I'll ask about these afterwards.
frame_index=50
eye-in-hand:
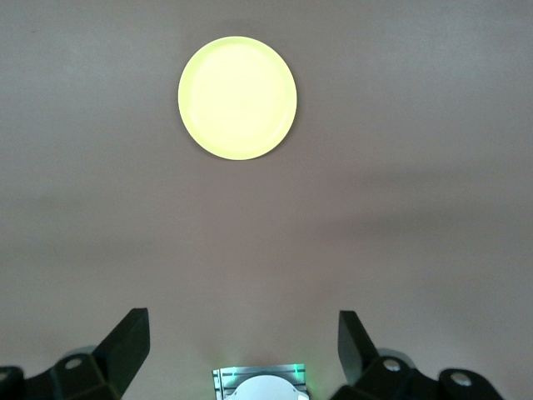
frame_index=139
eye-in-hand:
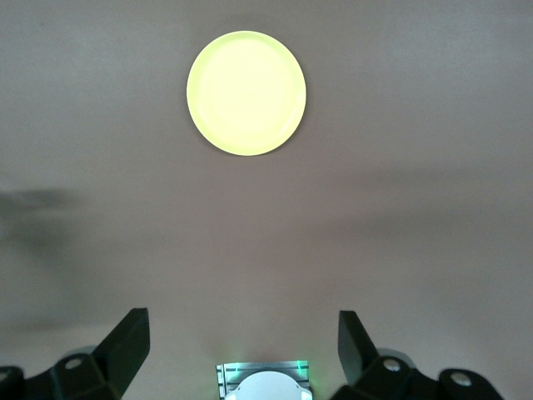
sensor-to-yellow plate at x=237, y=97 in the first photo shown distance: 51.4 centimeters.
